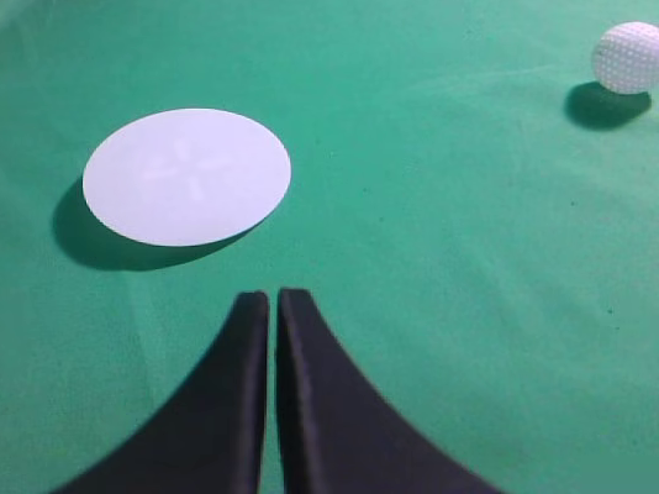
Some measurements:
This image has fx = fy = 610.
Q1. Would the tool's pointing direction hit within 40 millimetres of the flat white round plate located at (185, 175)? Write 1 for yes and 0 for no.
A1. 0

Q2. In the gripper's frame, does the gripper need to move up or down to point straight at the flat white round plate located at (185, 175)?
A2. down

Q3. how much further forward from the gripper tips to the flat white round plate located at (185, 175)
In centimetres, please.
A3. 22.1 centimetres

